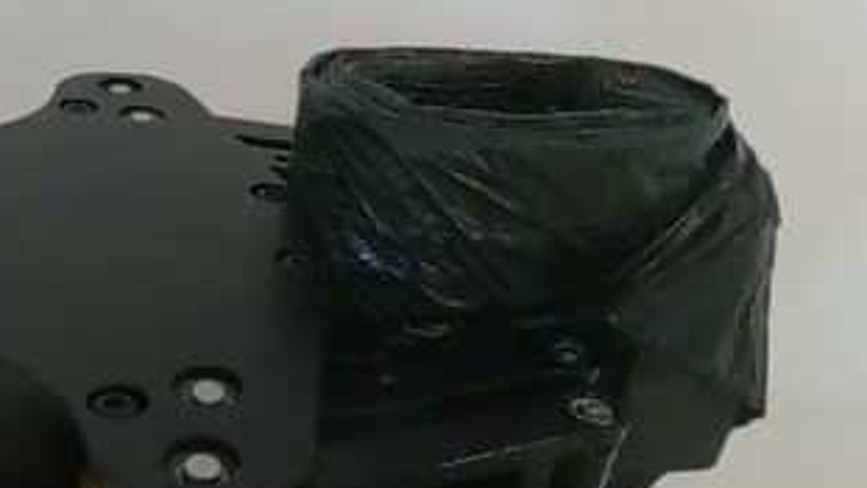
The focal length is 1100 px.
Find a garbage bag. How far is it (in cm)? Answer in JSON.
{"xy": [472, 185], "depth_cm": 10.3}
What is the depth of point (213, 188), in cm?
12.5
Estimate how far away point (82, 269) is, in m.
0.106
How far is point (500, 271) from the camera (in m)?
0.107
